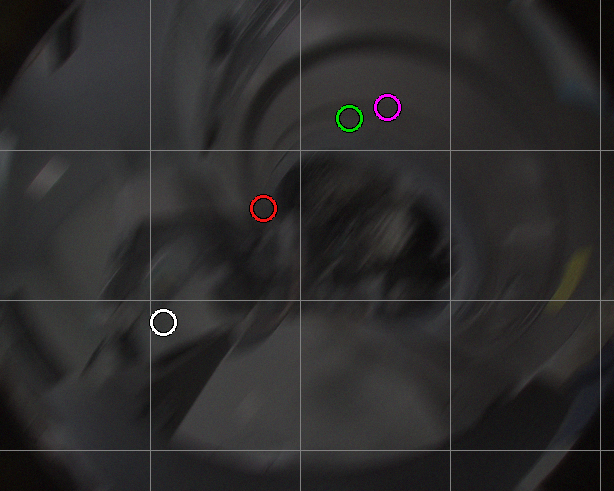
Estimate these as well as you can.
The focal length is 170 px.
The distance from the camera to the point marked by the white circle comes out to 347 millimetres.
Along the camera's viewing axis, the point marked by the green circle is 110 millimetres out.
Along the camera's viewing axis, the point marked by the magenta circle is 86 millimetres out.
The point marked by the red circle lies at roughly 328 millimetres from the camera.
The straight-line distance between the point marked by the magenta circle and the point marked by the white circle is 611 millimetres.
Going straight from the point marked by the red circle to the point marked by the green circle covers 252 millimetres.
